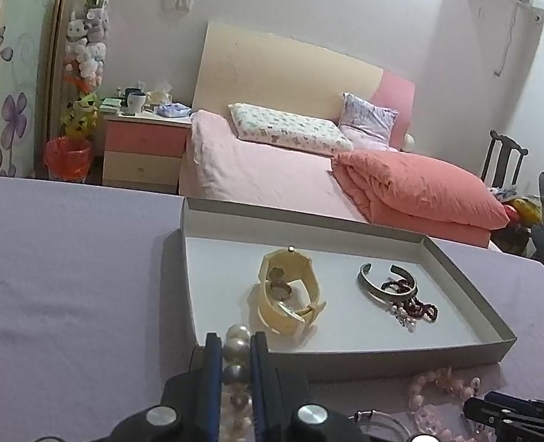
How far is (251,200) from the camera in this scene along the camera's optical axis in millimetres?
1250

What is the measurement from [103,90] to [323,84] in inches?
53.06

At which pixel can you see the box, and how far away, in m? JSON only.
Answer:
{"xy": [357, 361], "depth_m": 0.240}

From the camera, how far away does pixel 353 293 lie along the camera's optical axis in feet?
1.191

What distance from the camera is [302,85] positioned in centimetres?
219.2

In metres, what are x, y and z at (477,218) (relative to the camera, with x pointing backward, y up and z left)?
(-1.385, 0.026, -0.866)

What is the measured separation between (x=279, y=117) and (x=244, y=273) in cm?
182.1

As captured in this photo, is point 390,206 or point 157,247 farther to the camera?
point 390,206

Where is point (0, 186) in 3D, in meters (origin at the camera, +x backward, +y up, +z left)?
(-0.358, 0.050, 0.326)

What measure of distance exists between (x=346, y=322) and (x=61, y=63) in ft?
6.815

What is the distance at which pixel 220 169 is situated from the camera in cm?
141.6

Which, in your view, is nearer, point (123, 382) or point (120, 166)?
point (123, 382)

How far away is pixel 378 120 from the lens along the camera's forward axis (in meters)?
2.298

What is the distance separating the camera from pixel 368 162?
145.1cm

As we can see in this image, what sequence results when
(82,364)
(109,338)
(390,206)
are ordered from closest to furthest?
(82,364), (109,338), (390,206)

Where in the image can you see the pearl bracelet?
[235,373]

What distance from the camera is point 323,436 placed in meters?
0.064

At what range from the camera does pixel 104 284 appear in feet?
0.897

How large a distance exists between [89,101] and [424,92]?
226.2cm
